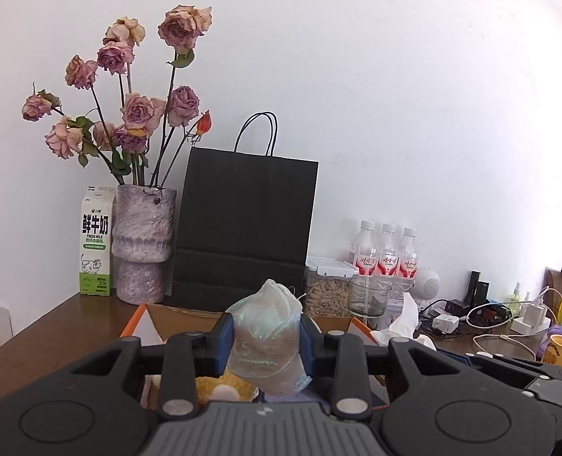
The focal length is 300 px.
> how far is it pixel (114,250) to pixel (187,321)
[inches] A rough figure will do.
Approx. 10 inches.
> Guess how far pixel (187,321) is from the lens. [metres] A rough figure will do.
Approx. 0.40 metres.
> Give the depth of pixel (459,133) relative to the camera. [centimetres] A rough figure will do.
Approx. 72 centimetres.
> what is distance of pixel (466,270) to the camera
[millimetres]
Approx. 763 millimetres.
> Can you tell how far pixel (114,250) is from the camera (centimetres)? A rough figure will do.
Approx. 52 centimetres.
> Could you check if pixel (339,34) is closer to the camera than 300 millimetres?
No.
